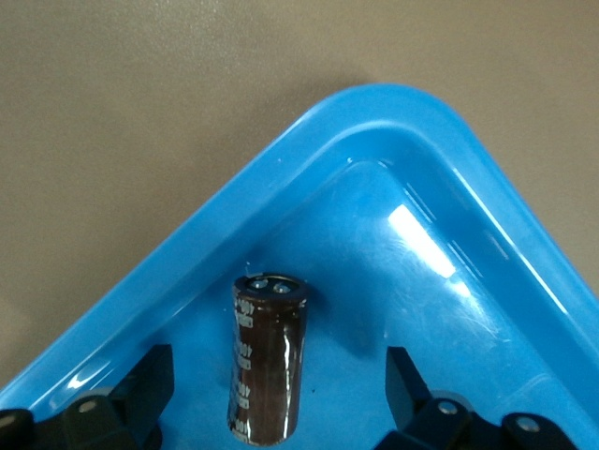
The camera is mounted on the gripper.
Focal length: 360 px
Report the horizontal and vertical correction that brings the gripper in line with the dark brown capacitor at 268,361. Measure in cm. Reply in plain English.
To center the dark brown capacitor at 268,361 on the tool axis, the gripper moves 0.2 cm left and 1.8 cm up.
